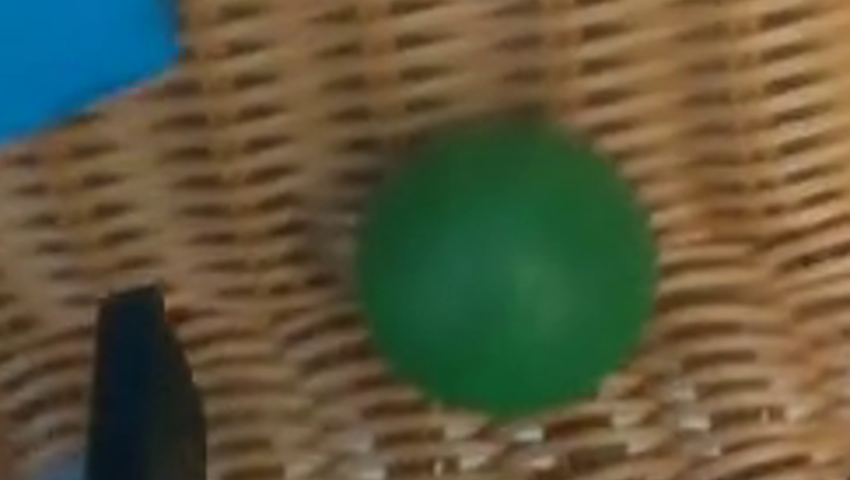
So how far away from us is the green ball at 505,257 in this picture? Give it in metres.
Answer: ~0.296 metres
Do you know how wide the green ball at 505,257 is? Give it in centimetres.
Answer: ~4.3 centimetres
